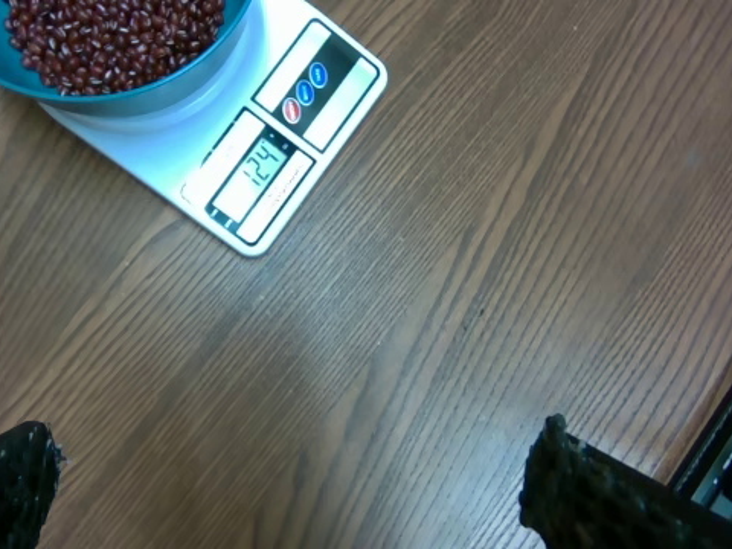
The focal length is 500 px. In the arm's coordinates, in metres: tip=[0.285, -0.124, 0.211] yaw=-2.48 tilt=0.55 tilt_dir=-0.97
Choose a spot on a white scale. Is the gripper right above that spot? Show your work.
White scale: at (231, 153)
Where the gripper would land: (283, 362)
Error right in the image ≈ -0.034 m
Error up in the image ≈ 0.125 m
Image right, in the arm's axes = (cos(yaw), sin(yaw)) = (cos(-2.48), sin(-2.48)) = (-0.789, -0.614)
Image up, in the arm's axes = (-sin(yaw), cos(yaw)) = (0.614, -0.789)
Move = error right × image right + error up × image up = -0.034 × (-0.789, -0.614) + 0.125 × (0.614, -0.789) = (0.104, -0.078) m
Target = tip + move = (0.285, -0.124) + (0.104, -0.078) = (0.389, -0.202) m
Distance to move = √(0.104² + (-0.078)²) = 0.130 m
Lined up (within 0.02 m)? 0.130 ≥ 0.02, so no
